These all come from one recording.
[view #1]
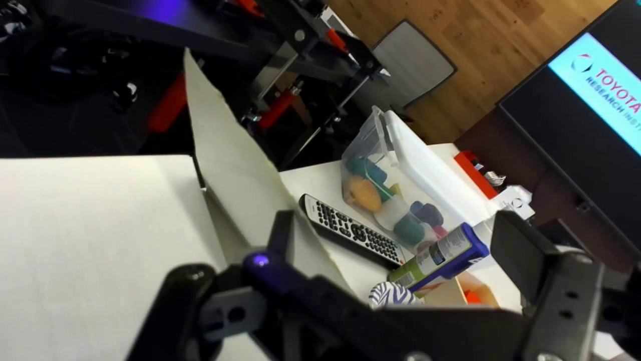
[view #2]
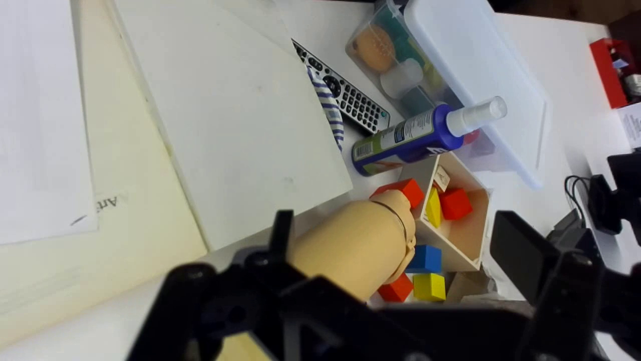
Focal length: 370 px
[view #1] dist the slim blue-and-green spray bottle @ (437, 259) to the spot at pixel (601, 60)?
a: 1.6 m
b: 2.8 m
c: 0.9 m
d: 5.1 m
a
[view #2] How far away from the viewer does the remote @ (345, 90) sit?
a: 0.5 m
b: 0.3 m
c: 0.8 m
a
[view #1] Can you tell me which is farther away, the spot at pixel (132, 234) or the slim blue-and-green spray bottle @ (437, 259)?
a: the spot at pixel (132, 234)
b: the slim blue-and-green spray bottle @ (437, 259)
b
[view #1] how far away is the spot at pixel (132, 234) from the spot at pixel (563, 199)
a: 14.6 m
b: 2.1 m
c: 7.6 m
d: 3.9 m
b
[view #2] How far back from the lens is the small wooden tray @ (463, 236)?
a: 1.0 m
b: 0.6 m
b
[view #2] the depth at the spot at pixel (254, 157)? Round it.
0.4 m.
